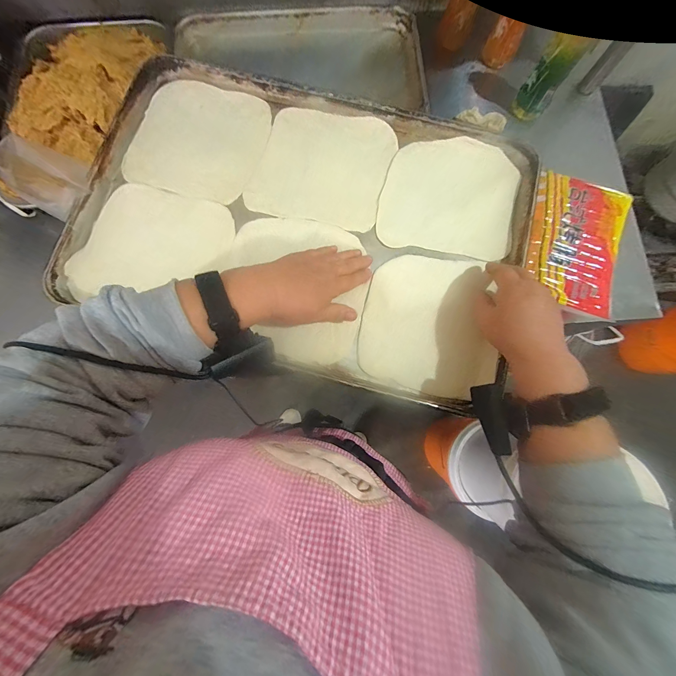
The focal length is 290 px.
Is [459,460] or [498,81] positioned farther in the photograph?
[459,460]

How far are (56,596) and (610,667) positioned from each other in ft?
1.017

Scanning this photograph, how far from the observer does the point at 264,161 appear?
428 mm

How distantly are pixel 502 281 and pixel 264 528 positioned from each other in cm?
32.6

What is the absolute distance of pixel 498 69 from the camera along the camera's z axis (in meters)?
0.671

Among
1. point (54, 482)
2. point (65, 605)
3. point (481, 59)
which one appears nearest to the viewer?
point (65, 605)

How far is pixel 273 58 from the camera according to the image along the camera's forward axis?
52.5 cm

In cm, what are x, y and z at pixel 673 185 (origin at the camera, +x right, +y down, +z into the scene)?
(110.0, -50.1, 94.7)

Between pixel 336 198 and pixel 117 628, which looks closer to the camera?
pixel 117 628

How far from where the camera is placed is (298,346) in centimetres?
37.7

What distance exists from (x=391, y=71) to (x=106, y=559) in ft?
2.289

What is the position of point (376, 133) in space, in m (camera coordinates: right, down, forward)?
(0.059, -0.309, 0.437)

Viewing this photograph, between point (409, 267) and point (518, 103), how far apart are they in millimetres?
547

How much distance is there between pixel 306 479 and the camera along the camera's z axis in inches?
8.82

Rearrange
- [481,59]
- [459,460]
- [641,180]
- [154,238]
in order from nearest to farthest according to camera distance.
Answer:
[154,238] < [481,59] < [459,460] < [641,180]

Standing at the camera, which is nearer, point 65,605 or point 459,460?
point 65,605

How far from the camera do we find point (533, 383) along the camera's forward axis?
275 millimetres

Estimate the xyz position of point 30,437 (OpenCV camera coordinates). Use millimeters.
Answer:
(-200, 64, 188)

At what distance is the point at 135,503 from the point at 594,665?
0.298 meters

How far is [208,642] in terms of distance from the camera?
0.414ft

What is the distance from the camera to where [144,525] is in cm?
17.0

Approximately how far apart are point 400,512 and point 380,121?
0.510 metres

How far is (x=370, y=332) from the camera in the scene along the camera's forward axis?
389mm
